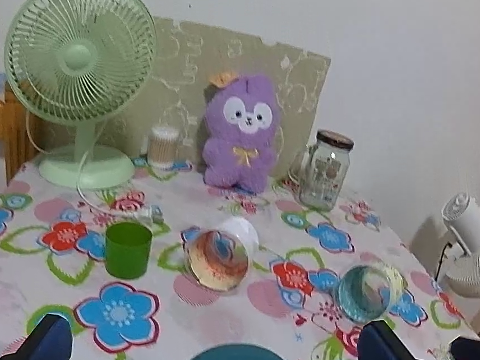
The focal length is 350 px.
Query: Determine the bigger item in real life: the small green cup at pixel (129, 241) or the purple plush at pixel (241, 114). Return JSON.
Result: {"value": "purple plush"}
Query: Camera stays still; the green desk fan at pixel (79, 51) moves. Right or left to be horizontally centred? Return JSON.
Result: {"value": "right"}
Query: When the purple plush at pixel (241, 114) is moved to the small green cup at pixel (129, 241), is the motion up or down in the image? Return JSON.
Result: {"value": "down"}
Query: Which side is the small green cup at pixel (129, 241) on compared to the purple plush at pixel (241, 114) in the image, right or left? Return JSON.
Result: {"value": "left"}
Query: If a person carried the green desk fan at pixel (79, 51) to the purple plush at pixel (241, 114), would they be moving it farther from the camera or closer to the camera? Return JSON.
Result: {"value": "farther"}
